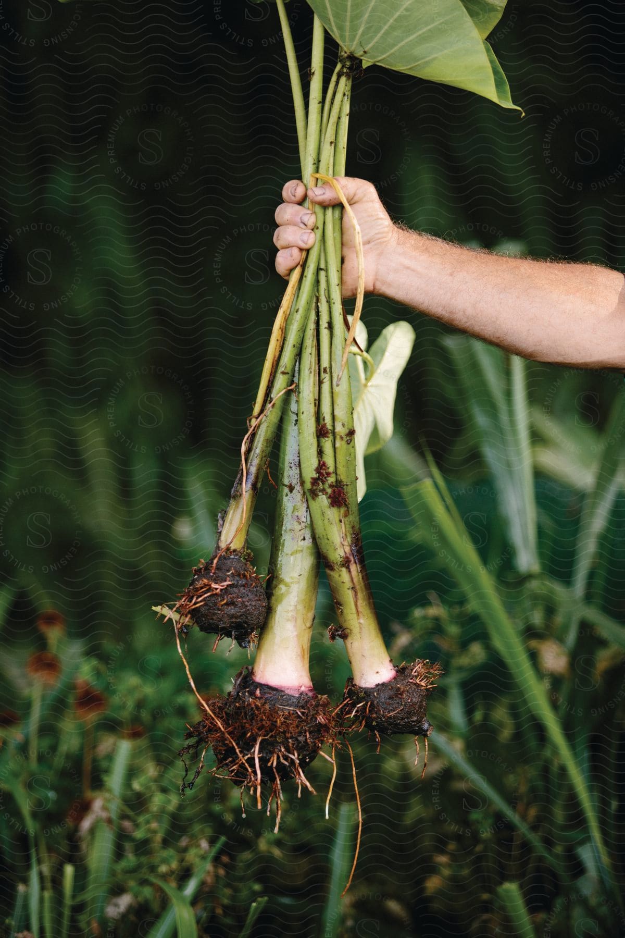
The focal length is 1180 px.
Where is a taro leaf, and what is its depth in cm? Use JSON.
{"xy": [377, 389], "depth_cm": 107.5}
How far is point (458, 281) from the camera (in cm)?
99.0
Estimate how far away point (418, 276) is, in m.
1.008
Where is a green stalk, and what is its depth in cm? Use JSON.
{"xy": [336, 448], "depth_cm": 89.8}
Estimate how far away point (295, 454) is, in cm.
91.0
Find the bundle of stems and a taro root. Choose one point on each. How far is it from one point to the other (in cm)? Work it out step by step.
Bundle of stems: at (308, 506), depth: about 90.2 cm
Taro root: at (262, 735), depth: about 87.1 cm
Offset in the image plane: about 17.1 cm
Depth offset = 90.2 - 87.1 = 3.1 cm
Total distance = sqrt(offset in the image plane^2 + depth offset^2) = sqrt(17.1^2 + 3.1^2) = 17.4 cm
